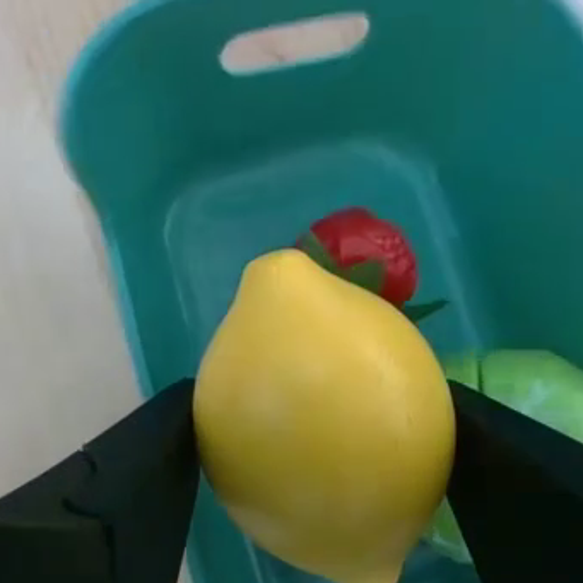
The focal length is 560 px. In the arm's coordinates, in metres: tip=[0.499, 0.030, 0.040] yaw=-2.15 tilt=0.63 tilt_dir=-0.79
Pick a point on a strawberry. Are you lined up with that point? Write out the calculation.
Strawberry: at (363, 257)
Spot straight below the gripper: (324, 409)
Gap right in the picture ≈ 0.012 m
Gap up in the picture ≈ 0.035 m
Picture right, in the arm's axes = (cos(yaw), sin(yaw)) = (cos(-2.15), sin(-2.15)) = (-0.547, -0.837)
Picture up, in the arm's axes = (-sin(yaw), cos(yaw)) = (0.837, -0.547)
Move = gap right · picture right + gap up · picture up = 0.012 · (-0.547, -0.837) + 0.035 · (0.837, -0.547) = (0.023, -0.029) m
Target = tip + move = (0.499, 0.030) + (0.023, -0.029) = (0.522, 0.001) m
Length of the move = √(0.023² + (-0.029)²) = 0.037 m
Lined up (within 0.02 m)? 0.037 ≥ 0.02, so no
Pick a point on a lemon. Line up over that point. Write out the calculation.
Lemon: at (323, 419)
Spot straight below the gripper: (324, 409)
Gap right in the picture ≈ -0.007 m
Gap up in the picture ≈ -0.004 m
Picture right, in the arm's axes = (cos(yaw), sin(yaw)) = (cos(-2.15), sin(-2.15)) = (-0.547, -0.837)
Picture up, in the arm's axes = (-sin(yaw), cos(yaw)) = (0.837, -0.547)
Move = gap right · picture right + gap up · picture up = -0.007 · (-0.547, -0.837) + (-0.004) · (0.837, -0.547) = (0.000, 0.008) m
Target = tip + move = (0.499, 0.030) + (0.000, 0.008) = (0.499, 0.038) m
Length of the move = √(0.000² + 0.008²) = 0.008 m
Lined up already (within 0.02 m)? 0.008 < 0.02, so yes
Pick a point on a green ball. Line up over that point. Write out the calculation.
Green ball: at (539, 402)
Spot straight below the gripper: (324, 409)
Gap right in the picture ≈ 0.045 m
Gap up in the picture ≈ 0.002 m
Picture right, in the arm's axes = (cos(yaw), sin(yaw)) = (cos(-2.15), sin(-2.15)) = (-0.547, -0.837)
Picture up, in the arm's axes = (-sin(yaw), cos(yaw)) = (0.837, -0.547)
Move = gap right · picture right + gap up · picture up = 0.045 · (-0.547, -0.837) + 0.002 · (0.837, -0.547) = (-0.023, -0.039) m
Target = tip + move = (0.499, 0.030) + (-0.023, -0.039) = (0.476, -0.009) m
Length of the move = √((-0.023)² + (-0.039)²) = 0.045 m
Lined up already (within 0.02 m)? 0.045 ≥ 0.02, so no
